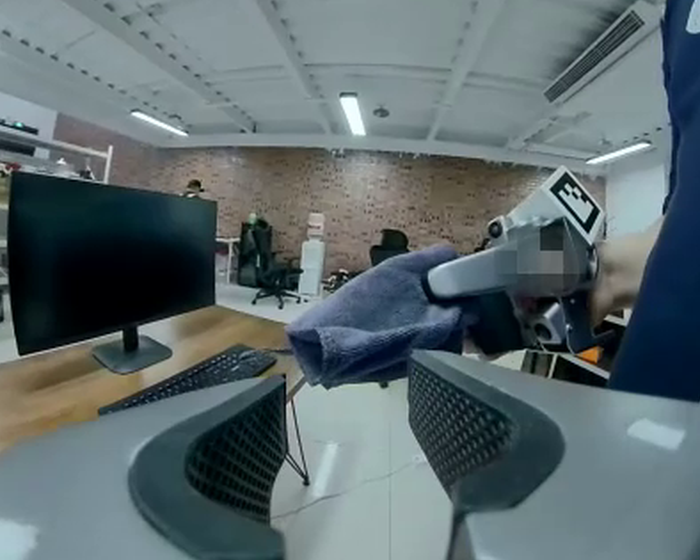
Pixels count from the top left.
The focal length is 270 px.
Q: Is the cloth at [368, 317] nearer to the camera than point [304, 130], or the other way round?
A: the cloth at [368, 317]
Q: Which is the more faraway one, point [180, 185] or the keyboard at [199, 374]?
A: point [180, 185]
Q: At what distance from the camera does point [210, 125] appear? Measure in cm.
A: 416.2 centimetres
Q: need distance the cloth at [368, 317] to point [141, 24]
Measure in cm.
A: 334.2 centimetres
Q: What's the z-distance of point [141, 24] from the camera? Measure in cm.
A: 140.1 centimetres
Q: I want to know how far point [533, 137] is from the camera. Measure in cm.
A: 332.2 centimetres
